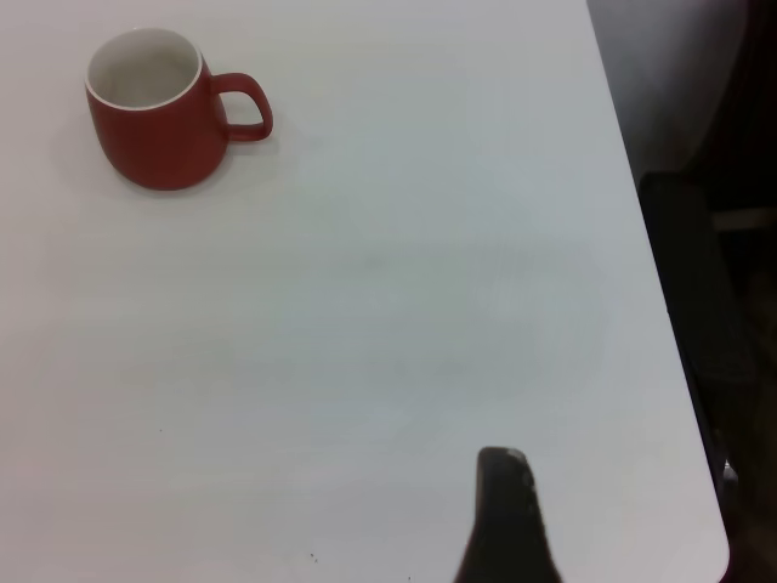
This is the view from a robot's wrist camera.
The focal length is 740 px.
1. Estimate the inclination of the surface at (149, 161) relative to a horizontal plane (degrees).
87°.
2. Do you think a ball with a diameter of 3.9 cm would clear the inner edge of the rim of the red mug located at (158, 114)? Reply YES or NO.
YES.
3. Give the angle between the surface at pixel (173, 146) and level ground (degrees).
86°.
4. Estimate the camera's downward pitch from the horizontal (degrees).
61°.
